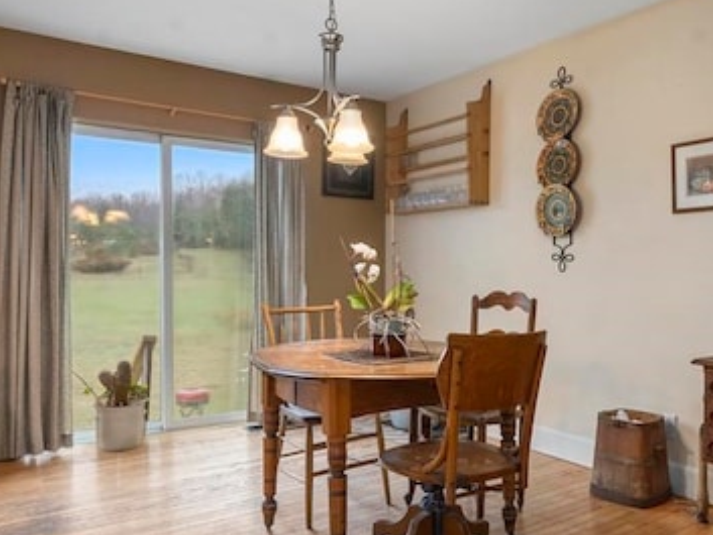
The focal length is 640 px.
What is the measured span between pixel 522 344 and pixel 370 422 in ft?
9.44

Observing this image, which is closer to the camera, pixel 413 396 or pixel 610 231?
pixel 413 396

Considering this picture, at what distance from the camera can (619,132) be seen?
3.28 metres

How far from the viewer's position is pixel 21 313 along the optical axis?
373cm

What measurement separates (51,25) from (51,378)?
199 centimetres

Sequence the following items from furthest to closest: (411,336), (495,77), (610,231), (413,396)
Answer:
(495,77)
(610,231)
(411,336)
(413,396)

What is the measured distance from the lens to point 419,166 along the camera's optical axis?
185 inches

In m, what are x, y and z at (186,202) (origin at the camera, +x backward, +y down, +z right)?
(-4.40, -0.43, -1.13)

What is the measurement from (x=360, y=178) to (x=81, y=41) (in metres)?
2.05

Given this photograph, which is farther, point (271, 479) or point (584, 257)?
point (584, 257)

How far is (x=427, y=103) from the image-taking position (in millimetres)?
4648

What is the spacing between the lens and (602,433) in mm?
2988

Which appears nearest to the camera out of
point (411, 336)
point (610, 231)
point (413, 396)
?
point (413, 396)

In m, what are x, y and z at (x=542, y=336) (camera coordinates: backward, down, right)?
(-2.05, 0.23, 0.62)

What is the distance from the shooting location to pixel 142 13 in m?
3.46

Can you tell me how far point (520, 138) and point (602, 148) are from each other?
618 mm

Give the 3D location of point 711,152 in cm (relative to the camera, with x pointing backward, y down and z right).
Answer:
(-284, -54, 166)

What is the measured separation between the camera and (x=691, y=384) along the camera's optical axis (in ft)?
9.62

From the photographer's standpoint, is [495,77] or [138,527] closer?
[138,527]

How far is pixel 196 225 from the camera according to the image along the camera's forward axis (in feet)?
14.5

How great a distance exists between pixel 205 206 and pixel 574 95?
8.24ft

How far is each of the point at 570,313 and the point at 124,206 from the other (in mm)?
2867

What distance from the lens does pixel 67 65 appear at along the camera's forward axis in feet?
12.9
